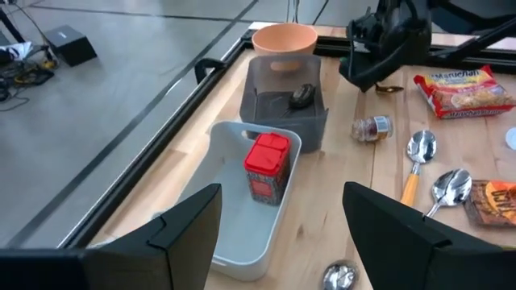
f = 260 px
Q: Give the straight-line distance between the red-lidded tin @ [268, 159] and the tool tip. Reply in plain English.
A: That's about 8.7 inches.
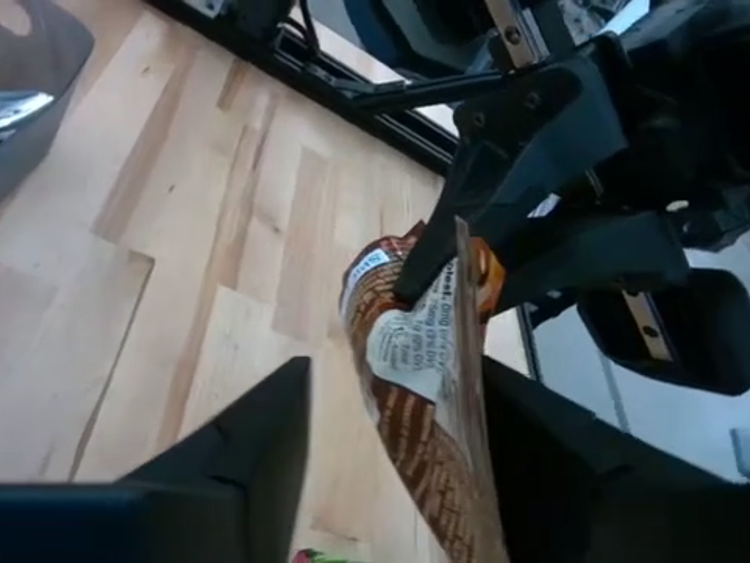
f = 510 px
Q: Give the straight-line distance between the brown snack wrapper and the tool tip. Reply in plain English.
A: That's about 0.4 inches.
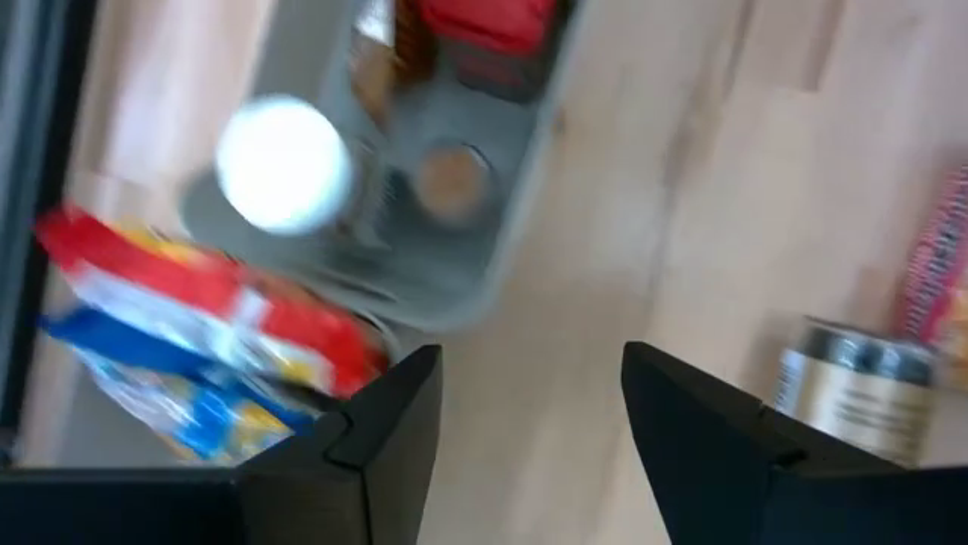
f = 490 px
Q: Give the straight-line distance between the red-lidded container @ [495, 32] and the tool tip. Reply in plain English.
A: That's about 5.2 inches.
